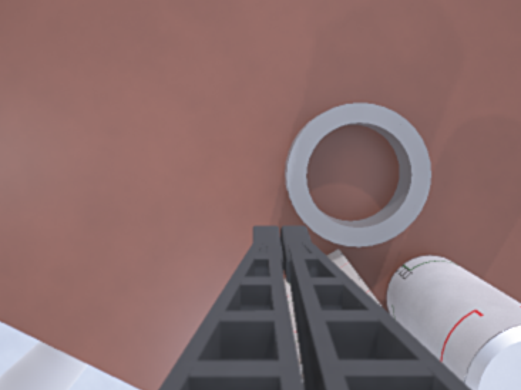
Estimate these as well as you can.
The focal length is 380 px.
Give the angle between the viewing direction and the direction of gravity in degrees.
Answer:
8°
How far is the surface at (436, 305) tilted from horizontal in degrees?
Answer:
90°
